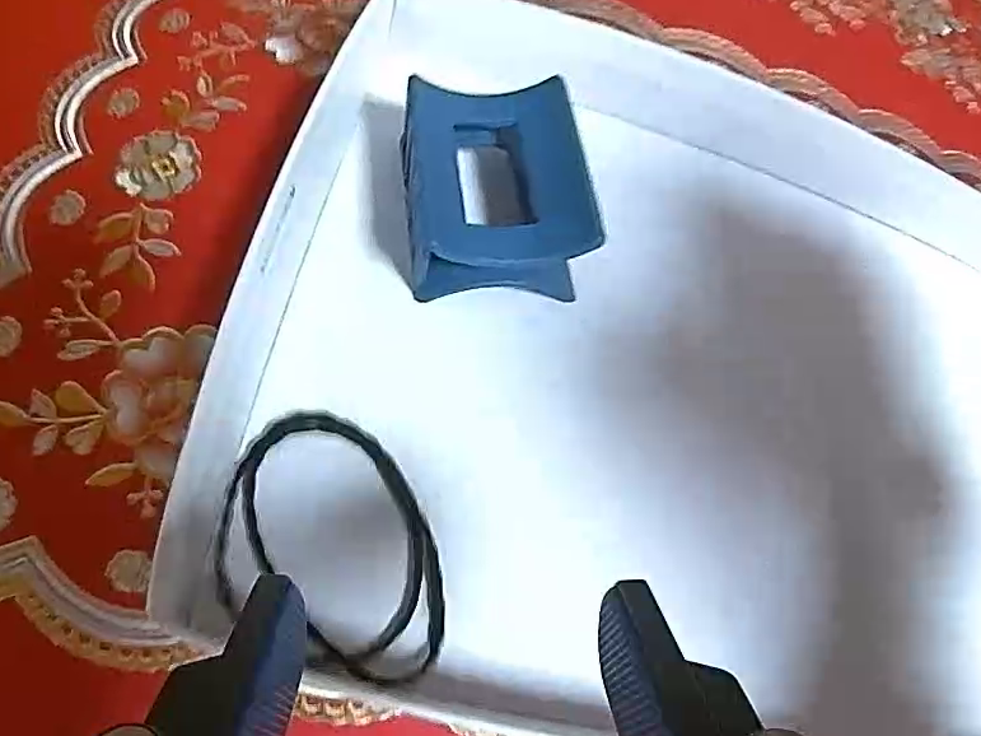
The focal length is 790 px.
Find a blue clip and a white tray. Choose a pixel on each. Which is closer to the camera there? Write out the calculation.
Blue clip: at (454, 251), depth ≈ 19.6 cm
White tray: at (772, 413), depth ≈ 22.6 cm
Comparison: 19.6 < 22.6
Closer to the camera: blue clip
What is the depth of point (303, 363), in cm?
20.3
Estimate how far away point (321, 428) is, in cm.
19.6
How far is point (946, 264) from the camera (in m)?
0.272
